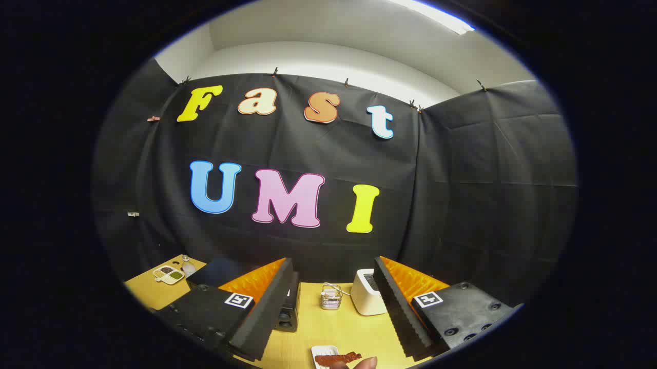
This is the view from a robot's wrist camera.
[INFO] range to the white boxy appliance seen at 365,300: 0.441 meters
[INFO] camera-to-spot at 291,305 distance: 0.326 meters
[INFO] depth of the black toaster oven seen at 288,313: 0.287 meters
